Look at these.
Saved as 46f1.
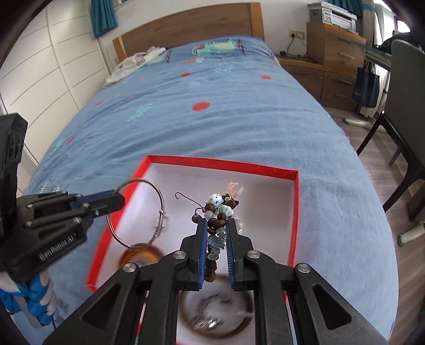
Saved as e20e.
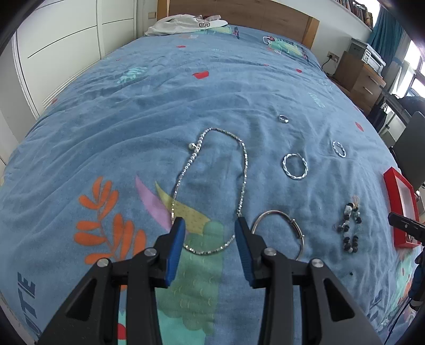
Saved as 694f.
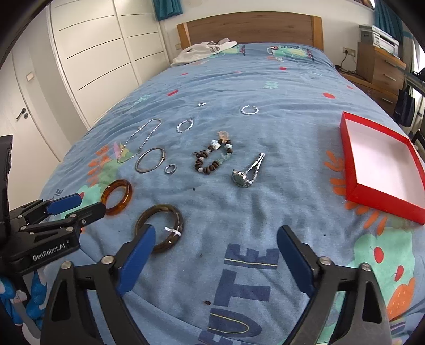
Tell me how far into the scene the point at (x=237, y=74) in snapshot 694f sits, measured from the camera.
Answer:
22.7 in
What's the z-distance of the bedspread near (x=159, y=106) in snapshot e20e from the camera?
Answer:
9.3 in
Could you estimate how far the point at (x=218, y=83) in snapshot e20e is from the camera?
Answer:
11.7 in
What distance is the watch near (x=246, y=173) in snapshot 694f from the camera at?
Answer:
9.1 in
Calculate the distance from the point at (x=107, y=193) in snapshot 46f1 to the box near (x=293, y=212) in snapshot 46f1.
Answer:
7.4 in
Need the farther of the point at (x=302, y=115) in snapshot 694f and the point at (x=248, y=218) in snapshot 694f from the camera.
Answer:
The point at (x=302, y=115) in snapshot 694f
